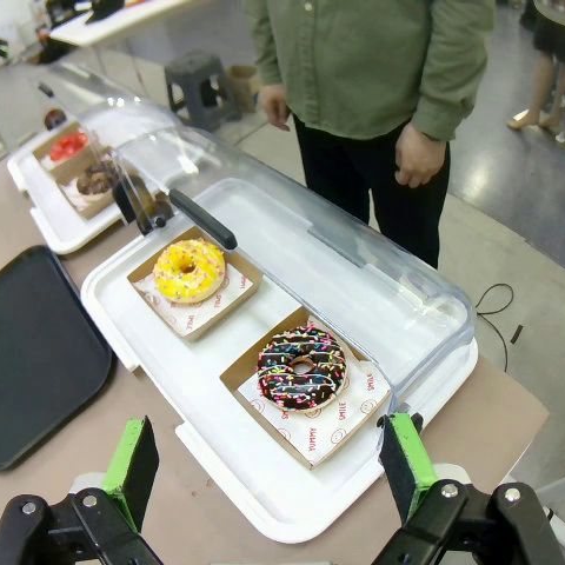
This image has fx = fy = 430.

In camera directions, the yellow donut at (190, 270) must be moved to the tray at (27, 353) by 24.7 cm to the left, 11.6 cm down and 1.2 cm back.
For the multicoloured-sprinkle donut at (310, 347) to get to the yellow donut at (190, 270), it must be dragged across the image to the left.
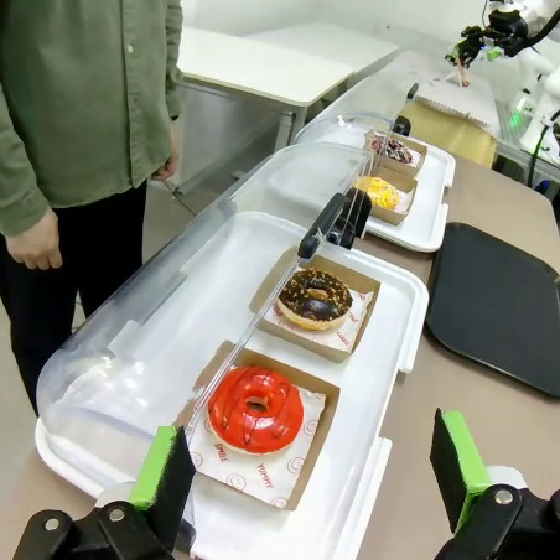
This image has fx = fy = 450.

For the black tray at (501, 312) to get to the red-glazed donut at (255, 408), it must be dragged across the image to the left.
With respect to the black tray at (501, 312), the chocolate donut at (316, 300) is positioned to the left in the frame.
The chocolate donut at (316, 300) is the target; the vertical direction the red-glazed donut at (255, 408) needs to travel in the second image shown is up.
